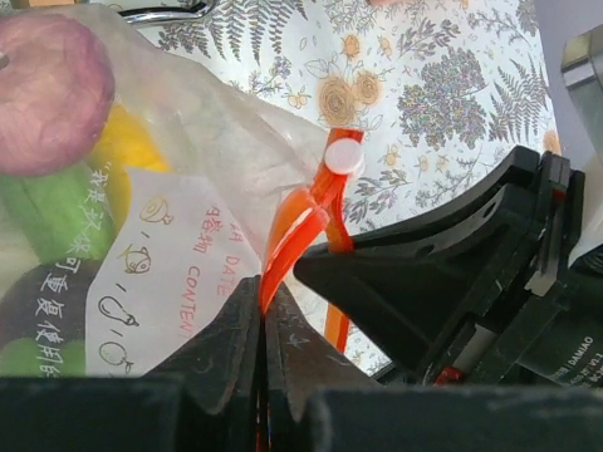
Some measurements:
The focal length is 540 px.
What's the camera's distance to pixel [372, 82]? 487 mm
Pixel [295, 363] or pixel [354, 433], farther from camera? pixel [295, 363]
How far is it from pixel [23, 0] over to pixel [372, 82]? 295 mm
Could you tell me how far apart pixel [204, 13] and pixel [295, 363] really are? 335 mm
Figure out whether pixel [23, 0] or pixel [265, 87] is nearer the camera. pixel [23, 0]
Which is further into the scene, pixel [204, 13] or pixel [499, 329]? pixel [204, 13]
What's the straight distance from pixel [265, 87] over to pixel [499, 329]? 272 mm
